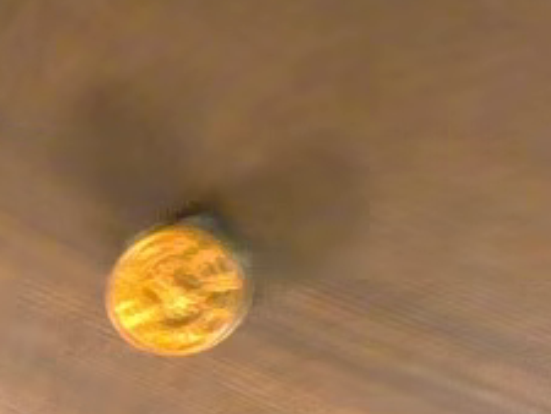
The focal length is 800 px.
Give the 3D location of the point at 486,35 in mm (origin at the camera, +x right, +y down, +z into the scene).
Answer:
(74, -60, 292)

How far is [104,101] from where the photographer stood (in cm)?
28.9

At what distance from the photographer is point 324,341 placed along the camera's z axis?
29.2 centimetres

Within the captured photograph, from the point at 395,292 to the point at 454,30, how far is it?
9.6cm

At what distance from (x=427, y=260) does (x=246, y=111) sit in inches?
3.34

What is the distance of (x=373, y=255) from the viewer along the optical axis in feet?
0.958

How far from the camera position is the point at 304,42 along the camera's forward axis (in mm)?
290

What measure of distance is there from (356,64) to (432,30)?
0.029 m

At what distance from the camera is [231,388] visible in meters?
0.291

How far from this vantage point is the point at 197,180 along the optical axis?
290mm

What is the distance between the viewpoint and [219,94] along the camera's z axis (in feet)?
0.951

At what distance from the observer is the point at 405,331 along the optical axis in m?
0.293

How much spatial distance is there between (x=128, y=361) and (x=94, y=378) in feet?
0.048

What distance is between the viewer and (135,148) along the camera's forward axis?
289mm

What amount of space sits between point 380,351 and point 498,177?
7.5cm

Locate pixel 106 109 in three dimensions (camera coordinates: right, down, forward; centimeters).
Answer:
(-6.2, -3.5, 28.9)

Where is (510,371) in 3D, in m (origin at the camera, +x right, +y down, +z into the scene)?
(0.085, 0.060, 0.294)

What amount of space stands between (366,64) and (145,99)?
8.0 centimetres
